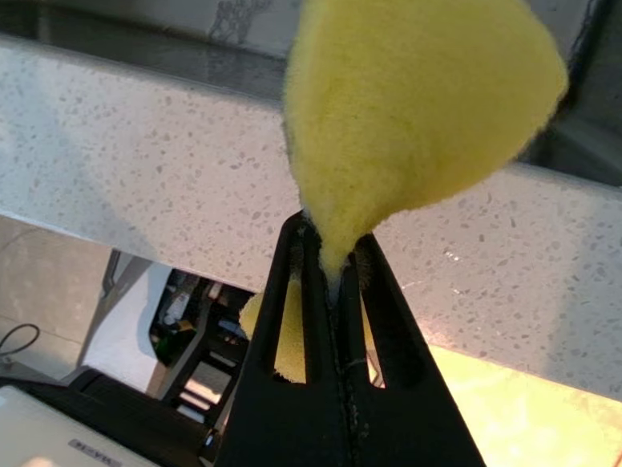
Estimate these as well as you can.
> what depth is the spot at [177, 112] at
A. 6.8 centimeters B. 27.0 centimeters C. 13.5 centimeters
B
> What's the camera depth reading for the spot at [97, 338]?
A. 110.4 centimeters B. 26.1 centimeters C. 53.7 centimeters D. 12.7 centimeters
A
> Nearer to camera: the spot at [234, 42], or the spot at [124, 355]?
A. the spot at [234, 42] B. the spot at [124, 355]
A
> What is the distance between the camera and the spot at [610, 312]?
A. 53.5 centimeters B. 26.4 centimeters
B
> What's the range from the camera to the spot at [466, 237]?
A. 14.3 centimeters B. 26.5 centimeters C. 49.1 centimeters D. 91.1 centimeters
B
> Looking at this photo, what's the depth of the spot at [517, 458]?
A. 59.9 centimeters B. 126.6 centimeters
B
> how far between the spot at [97, 338] and the spot at [234, 42]
A. 351.3 centimeters B. 173.5 centimeters C. 85.7 centimeters D. 42.4 centimeters
C
> Tell me the distance between the spot at [517, 458] and the spot at [177, 112].
A. 129.9 centimeters B. 204.3 centimeters
A
